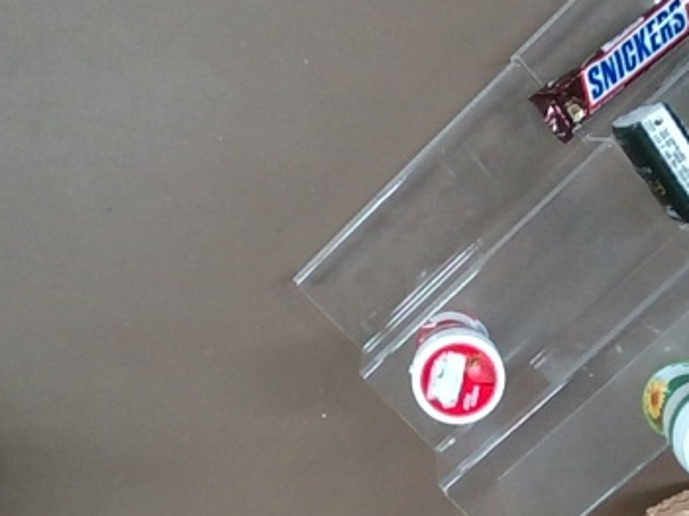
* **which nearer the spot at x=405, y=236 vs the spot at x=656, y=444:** the spot at x=656, y=444
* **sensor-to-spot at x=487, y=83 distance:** 0.574 meters
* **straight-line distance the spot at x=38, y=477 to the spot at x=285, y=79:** 0.376 meters
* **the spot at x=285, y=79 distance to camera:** 0.588 meters
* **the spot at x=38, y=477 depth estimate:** 0.651 meters
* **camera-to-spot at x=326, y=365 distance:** 0.615 meters
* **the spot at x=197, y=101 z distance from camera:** 0.596 meters
